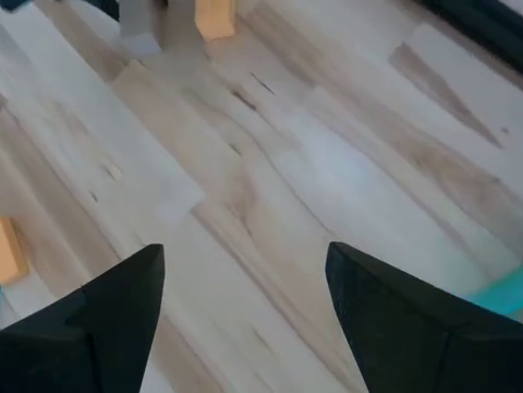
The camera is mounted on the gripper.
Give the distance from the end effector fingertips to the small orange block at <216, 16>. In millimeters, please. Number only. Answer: 250
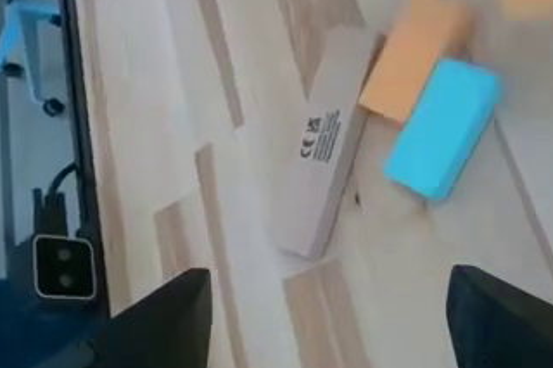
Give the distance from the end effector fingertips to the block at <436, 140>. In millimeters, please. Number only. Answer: 163
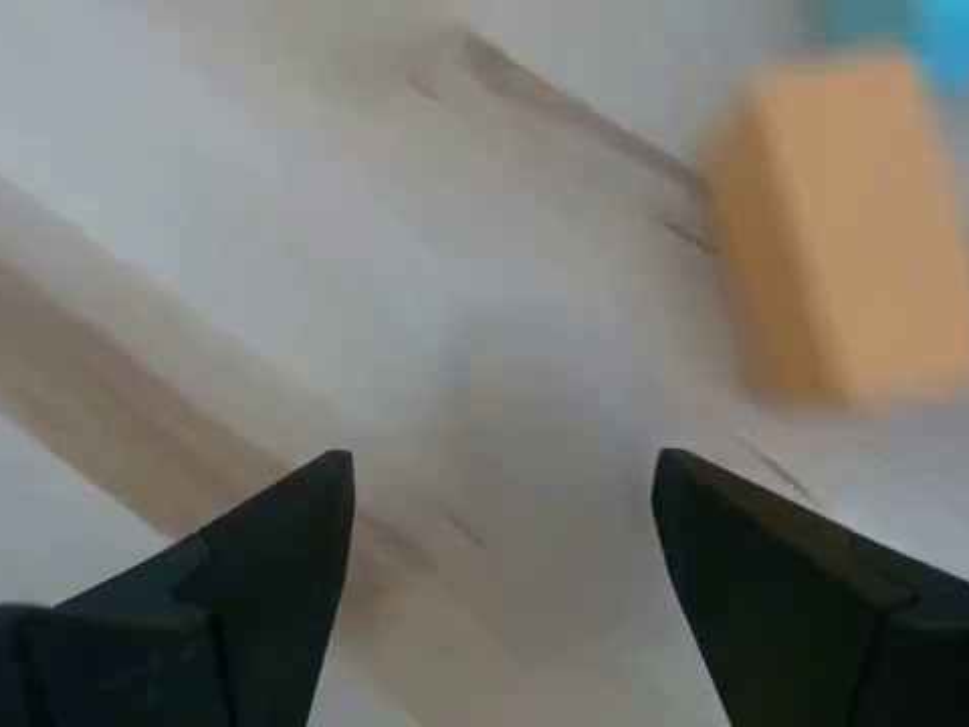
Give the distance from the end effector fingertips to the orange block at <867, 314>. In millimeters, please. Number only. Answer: 66
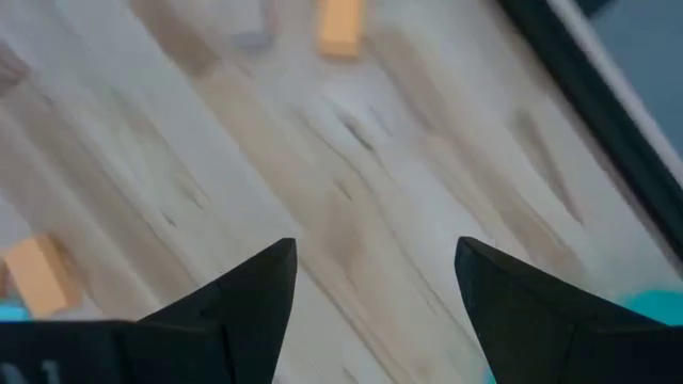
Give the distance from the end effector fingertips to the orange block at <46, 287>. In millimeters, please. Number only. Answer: 295
